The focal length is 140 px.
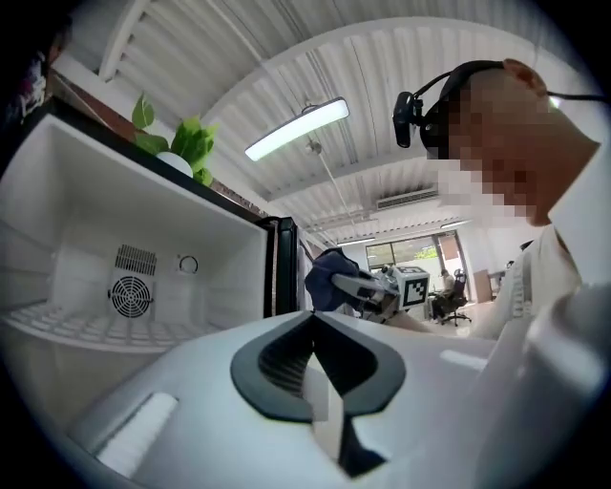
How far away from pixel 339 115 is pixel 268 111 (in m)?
0.834

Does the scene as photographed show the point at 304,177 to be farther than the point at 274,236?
Yes

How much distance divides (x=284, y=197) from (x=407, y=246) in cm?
379.7

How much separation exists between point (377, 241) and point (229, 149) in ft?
14.438

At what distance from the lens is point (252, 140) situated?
5.333ft

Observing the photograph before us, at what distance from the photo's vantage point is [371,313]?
0.265 metres

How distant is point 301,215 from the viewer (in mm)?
3490

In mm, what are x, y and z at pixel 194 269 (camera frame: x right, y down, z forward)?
(-282, 71, 299)

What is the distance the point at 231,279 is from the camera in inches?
10.62

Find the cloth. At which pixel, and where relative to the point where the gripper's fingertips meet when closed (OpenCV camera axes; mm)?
(326, 278), offset (25, 16, 153)

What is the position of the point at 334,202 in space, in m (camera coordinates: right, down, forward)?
(0.556, -0.827, 3.059)

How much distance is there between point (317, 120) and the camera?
3.623ft

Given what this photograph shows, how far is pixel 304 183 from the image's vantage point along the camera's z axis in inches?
95.13

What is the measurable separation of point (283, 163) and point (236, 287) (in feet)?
7.330

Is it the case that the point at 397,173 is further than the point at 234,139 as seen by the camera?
Yes

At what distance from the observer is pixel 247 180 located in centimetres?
227.6

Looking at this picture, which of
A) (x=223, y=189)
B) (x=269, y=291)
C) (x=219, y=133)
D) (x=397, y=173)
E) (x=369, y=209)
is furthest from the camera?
(x=369, y=209)

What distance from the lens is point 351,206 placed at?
3206 millimetres
